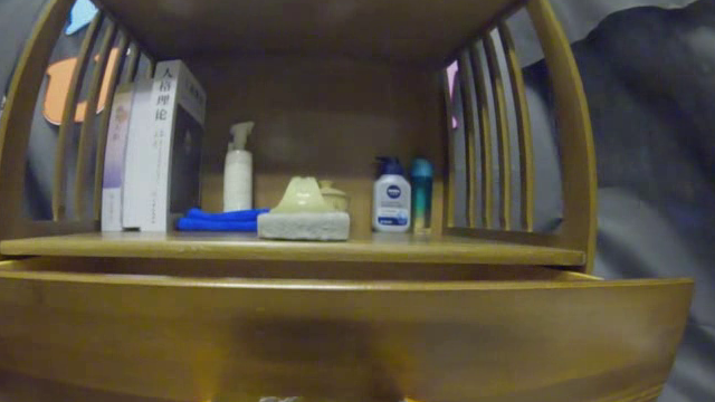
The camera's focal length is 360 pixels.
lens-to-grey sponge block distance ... 26.3 cm
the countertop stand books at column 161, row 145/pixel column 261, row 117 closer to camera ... the countertop stand books at column 161, row 145
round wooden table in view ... no
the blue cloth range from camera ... 42.6 cm
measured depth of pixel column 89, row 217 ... 37.0 cm
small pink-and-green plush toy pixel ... not in this picture
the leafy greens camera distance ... leafy greens not visible
